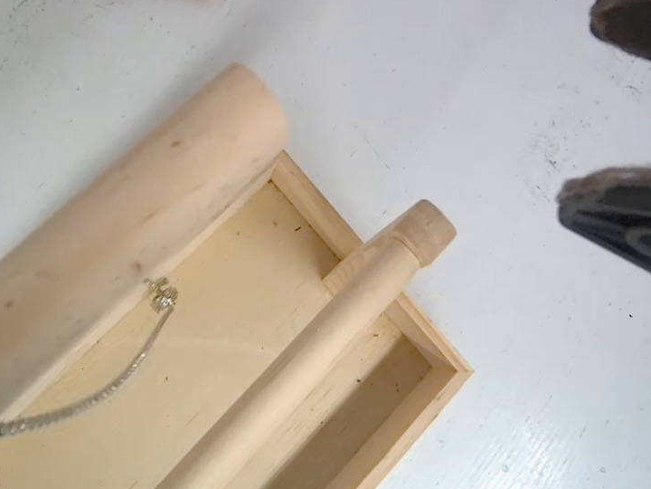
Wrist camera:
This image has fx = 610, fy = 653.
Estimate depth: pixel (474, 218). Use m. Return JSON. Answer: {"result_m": 0.378}
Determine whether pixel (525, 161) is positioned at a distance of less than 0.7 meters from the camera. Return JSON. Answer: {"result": true}
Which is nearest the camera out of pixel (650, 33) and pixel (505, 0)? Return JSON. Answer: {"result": "pixel (650, 33)"}
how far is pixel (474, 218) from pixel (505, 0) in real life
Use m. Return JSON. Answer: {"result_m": 0.142}
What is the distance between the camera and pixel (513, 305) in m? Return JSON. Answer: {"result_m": 0.375}
